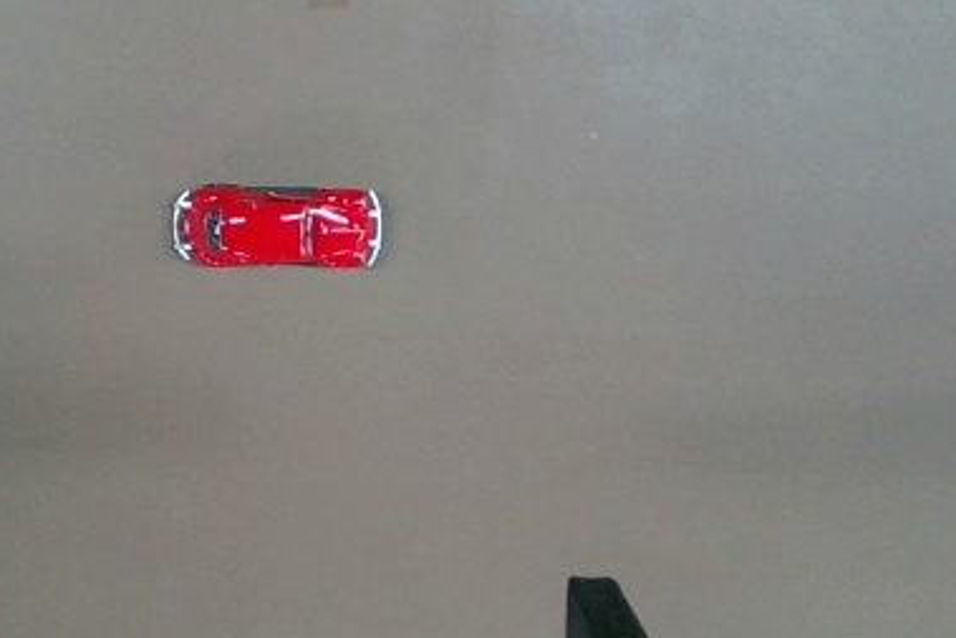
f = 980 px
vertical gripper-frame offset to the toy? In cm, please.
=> Up 3.0 cm.
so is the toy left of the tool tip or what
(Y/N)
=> Y.
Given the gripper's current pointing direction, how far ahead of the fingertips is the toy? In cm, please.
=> 37.9 cm.
